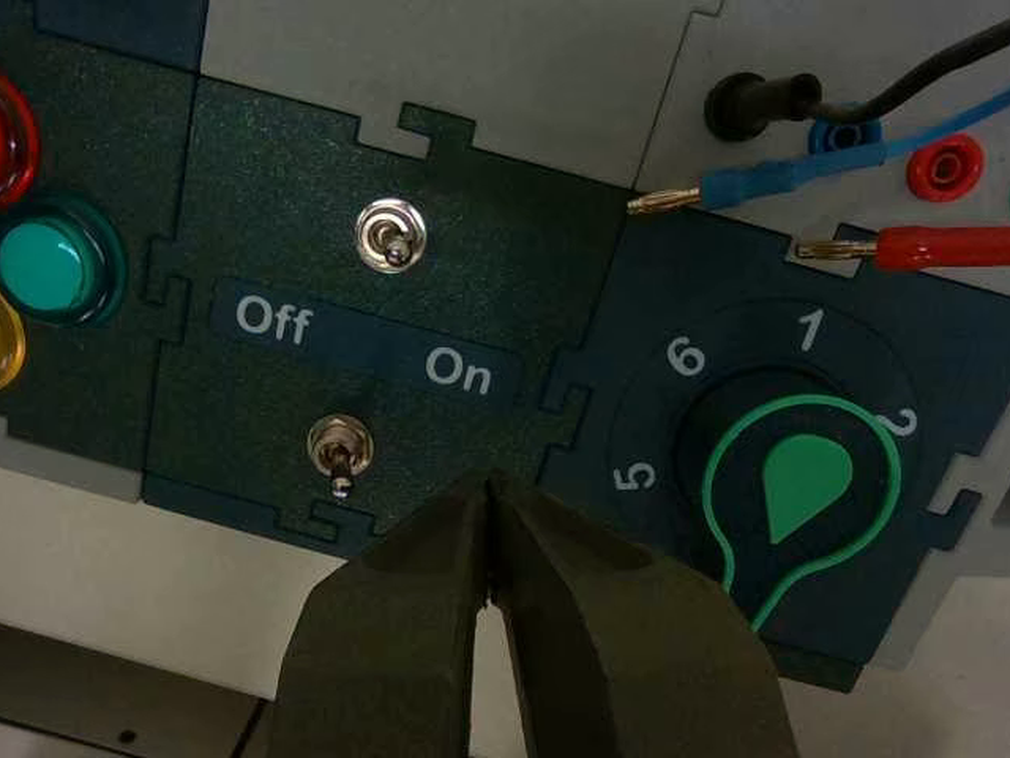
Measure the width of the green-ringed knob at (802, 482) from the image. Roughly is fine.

Roughly 41 millimeters.

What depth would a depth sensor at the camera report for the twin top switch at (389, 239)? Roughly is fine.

153 millimeters from the camera.

